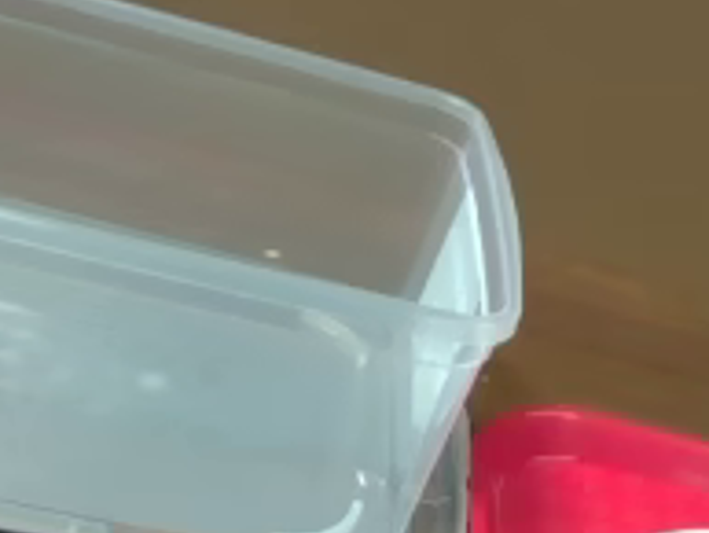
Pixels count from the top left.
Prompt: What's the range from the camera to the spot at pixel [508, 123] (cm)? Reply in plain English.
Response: That's 59.7 cm.

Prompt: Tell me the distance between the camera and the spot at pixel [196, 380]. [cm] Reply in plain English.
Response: Around 33.2 cm.

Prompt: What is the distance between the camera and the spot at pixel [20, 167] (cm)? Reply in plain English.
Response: Roughly 45.8 cm from the viewpoint.

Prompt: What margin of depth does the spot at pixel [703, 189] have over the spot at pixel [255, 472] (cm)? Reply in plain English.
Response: Approximately 23.3 cm.

